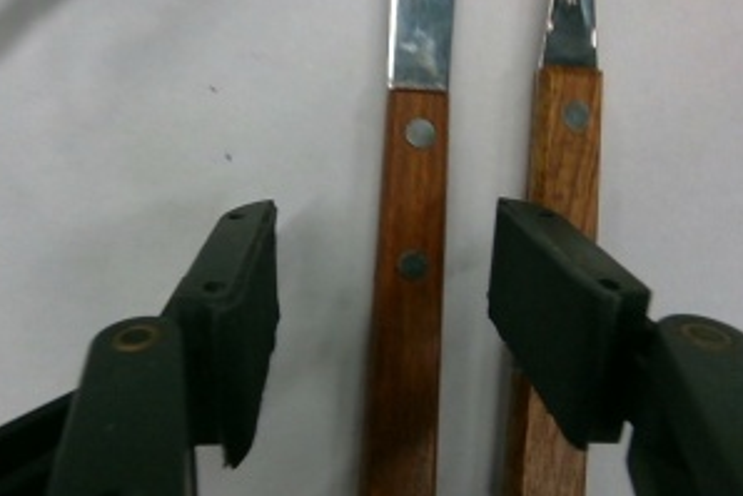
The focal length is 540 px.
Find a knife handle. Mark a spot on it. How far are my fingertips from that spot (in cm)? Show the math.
Where the fingertips would meet: at (387, 240), depth ≈ 11.4 cm
Knife handle: at (397, 477), depth ≈ 11.2 cm
Ahead = object depth - fingertip depth = 11.2 - 11.4 = -0.2 cm
Right of the fingertips ≈ 0.2 cm
Down from the fingertips ≈ 4.9 cm
Distance = √(ahead² + right² + down²) = √((-0.2)² + 0.2² + 4.9²) = 4.9 cm
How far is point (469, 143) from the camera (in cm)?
12.2
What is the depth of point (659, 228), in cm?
12.3
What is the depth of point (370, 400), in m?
0.113
